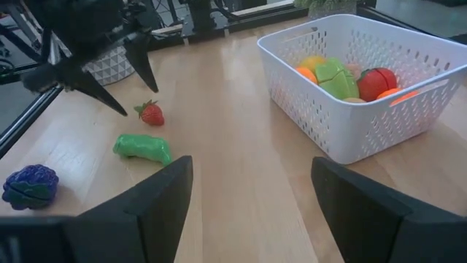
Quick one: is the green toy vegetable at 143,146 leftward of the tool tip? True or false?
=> True
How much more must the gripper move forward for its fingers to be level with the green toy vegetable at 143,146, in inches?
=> 6.8
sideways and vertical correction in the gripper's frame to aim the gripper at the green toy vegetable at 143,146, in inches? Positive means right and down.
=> [-4.8, 2.7]
